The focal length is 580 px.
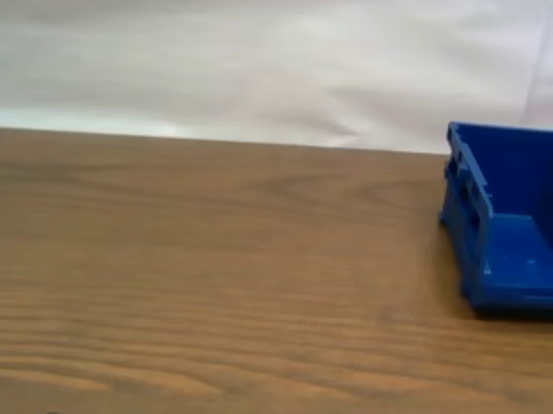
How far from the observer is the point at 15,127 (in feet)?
2.16

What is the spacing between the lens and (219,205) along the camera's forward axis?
514mm

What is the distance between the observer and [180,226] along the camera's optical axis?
18.97 inches

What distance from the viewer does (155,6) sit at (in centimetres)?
57.9

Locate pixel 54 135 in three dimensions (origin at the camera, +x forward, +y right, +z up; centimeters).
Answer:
(63.7, -23.0, 7.3)

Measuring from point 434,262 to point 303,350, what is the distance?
0.15 m

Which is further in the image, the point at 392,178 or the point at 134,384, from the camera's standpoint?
the point at 392,178

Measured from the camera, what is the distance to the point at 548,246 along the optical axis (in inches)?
17.57

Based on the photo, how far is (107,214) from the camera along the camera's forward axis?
0.50 meters

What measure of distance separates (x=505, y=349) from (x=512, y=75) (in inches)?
11.97

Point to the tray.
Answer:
(550, 285)

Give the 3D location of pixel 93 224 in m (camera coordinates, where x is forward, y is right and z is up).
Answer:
(0.480, -0.145, -0.015)

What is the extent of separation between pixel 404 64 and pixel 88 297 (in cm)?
35.6

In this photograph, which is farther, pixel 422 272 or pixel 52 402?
pixel 422 272

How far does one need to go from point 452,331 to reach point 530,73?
30.4cm

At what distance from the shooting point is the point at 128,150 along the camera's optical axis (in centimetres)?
61.0

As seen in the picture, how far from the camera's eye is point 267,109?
608 mm

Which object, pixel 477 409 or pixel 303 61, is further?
pixel 303 61
